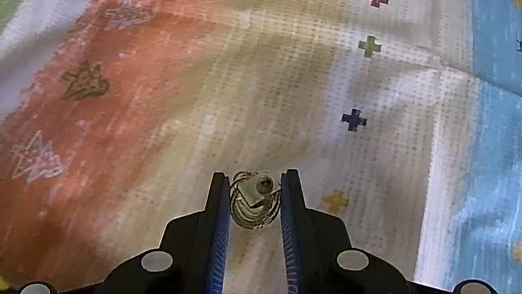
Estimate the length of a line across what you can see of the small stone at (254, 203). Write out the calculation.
True size: about 1.9 cm
Opposite edges: (254, 172), (254, 230)
Size in pixels = 230 - 172 = 58 px
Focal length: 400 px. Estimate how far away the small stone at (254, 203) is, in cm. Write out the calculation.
Distance from the camera = focal length * true size / size in pixels = 400 * 1.9 / 58 = 13.1 cm
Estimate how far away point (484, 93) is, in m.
0.25
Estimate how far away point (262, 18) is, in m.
0.30
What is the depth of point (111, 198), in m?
0.23
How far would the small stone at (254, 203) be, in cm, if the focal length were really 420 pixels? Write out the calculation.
Distance from the camera = focal length * true size / size in pixels = 420 * 1.9 / 58 = 13.8 cm
